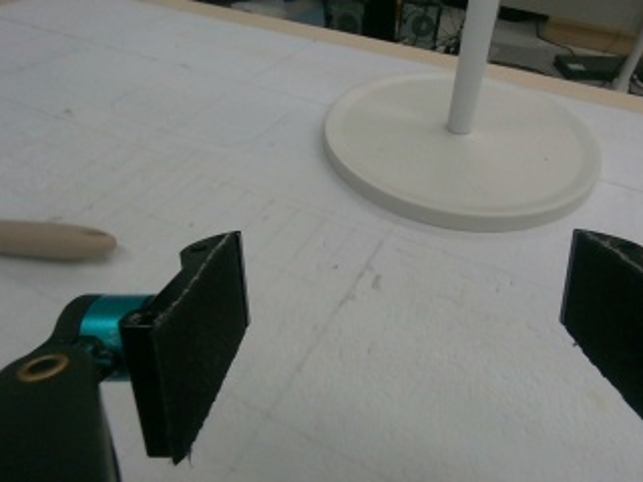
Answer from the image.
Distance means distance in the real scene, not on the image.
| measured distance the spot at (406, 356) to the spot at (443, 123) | 204mm. |
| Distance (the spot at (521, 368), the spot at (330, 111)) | 239mm. |
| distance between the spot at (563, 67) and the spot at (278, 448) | 2289mm. |
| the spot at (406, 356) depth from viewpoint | 203mm. |
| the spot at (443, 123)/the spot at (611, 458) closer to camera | The spot at (611, 458). |
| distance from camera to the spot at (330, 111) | 348mm. |
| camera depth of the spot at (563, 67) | 1940mm. |
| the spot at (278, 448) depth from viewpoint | 176mm. |
